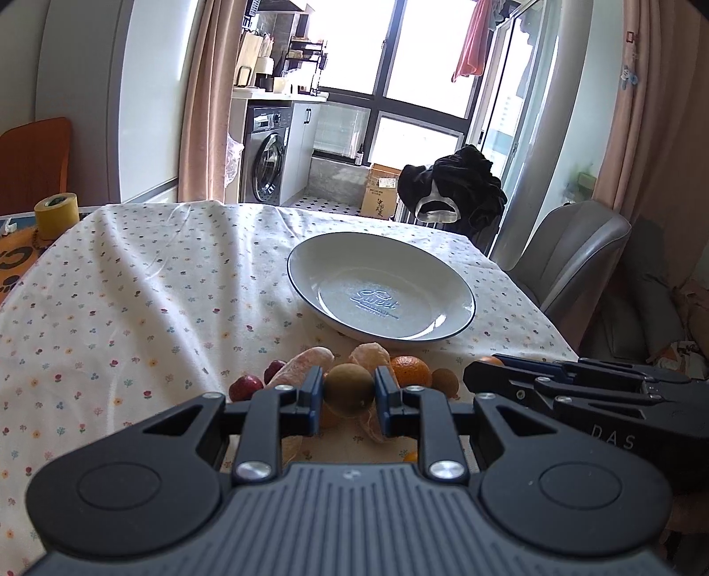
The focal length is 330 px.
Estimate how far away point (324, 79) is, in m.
2.433
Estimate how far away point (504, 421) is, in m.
0.075
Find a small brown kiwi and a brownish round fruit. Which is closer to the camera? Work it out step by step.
Small brown kiwi: at (348, 387), depth ≈ 13.0 cm
Brownish round fruit: at (446, 379), depth ≈ 26.5 cm
Comparison: 13.0 < 26.5
Closer to the camera: small brown kiwi
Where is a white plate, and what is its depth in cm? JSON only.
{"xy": [377, 289], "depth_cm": 38.5}
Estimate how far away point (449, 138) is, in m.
2.545
